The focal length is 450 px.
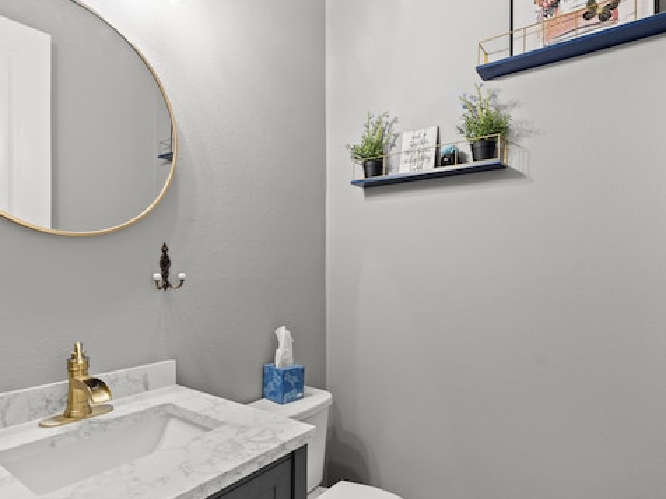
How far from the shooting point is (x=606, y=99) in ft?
4.65

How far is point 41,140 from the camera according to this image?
3.69 feet

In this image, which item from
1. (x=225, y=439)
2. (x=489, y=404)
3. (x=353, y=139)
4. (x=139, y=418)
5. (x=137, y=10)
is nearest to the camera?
(x=225, y=439)

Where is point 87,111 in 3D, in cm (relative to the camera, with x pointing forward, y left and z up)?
(122, 67, 38)

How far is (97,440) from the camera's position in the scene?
1.04 metres

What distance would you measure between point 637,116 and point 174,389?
5.32 ft

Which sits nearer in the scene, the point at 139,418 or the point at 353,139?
the point at 139,418

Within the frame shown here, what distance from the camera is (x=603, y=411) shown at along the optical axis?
139 centimetres

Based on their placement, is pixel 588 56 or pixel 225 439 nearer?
pixel 225 439

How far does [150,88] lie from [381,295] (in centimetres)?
114

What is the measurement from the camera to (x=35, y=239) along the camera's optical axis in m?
1.09

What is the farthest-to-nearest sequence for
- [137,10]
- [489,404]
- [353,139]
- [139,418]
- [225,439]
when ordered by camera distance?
[353,139] > [489,404] > [137,10] > [139,418] > [225,439]

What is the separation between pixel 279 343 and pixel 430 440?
71 centimetres

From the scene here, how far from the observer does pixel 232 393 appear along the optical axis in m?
1.58

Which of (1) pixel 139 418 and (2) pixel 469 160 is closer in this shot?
(1) pixel 139 418

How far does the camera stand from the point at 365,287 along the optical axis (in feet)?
6.33

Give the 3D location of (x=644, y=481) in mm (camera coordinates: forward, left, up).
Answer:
(1321, -937, -701)

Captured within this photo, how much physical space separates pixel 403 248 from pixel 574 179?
65cm

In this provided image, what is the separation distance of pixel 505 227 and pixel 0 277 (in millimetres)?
1503

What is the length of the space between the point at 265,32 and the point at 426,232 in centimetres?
101

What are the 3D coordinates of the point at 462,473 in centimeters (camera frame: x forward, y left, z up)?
(166, -49, -85)

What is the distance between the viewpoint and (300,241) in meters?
1.91

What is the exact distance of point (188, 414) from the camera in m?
1.14
